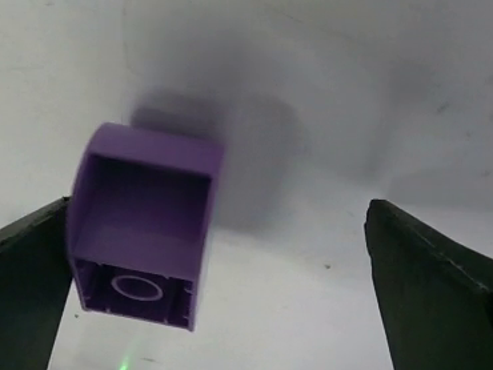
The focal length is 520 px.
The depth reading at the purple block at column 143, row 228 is 5 inches.
